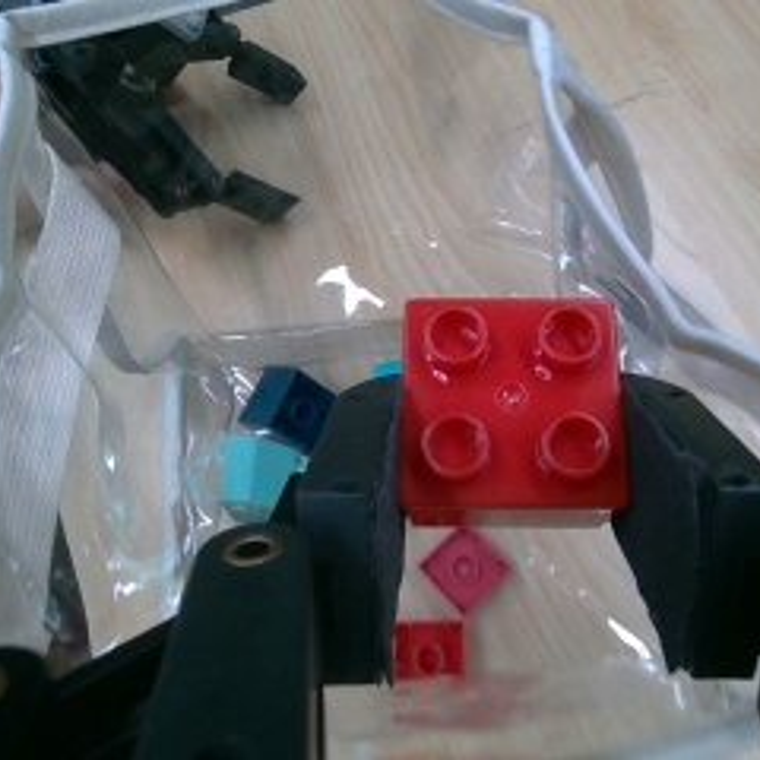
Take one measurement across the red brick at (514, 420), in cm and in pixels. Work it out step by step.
Physical size ≈ 3.1 cm
Endpoints: (514, 299), (514, 511)
Size in the image = 511 - 299 = 212 px
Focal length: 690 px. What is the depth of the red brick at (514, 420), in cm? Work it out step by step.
Depth = focal length * physical size / size in the image = 690 * 3.1 / 212 = 10.1 cm
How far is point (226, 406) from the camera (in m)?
0.35
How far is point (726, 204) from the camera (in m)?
0.39
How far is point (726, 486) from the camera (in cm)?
7.0
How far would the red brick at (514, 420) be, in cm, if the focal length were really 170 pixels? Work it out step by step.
Depth = focal length * physical size / size in the image = 170 * 3.1 / 212 = 2.5 cm
